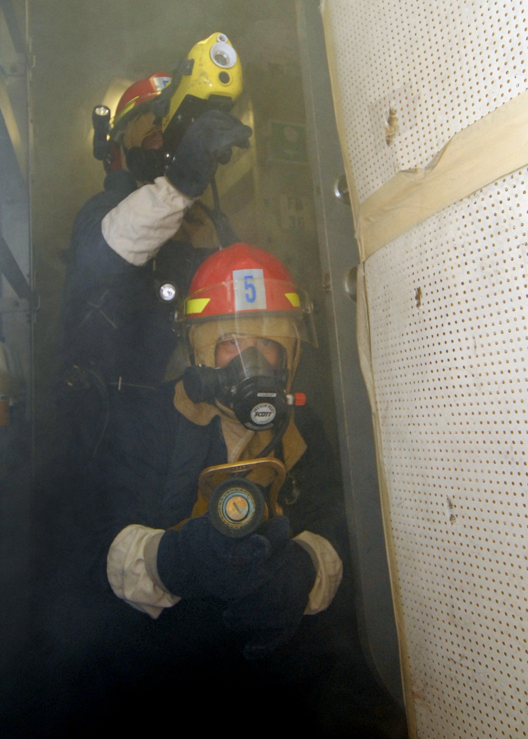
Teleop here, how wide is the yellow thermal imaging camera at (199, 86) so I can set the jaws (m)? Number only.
0.14
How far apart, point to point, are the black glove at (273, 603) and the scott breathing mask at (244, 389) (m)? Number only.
0.39
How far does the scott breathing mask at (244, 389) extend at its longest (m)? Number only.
0.22
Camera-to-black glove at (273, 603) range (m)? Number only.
1.14
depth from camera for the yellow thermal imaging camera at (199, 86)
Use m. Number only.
1.31
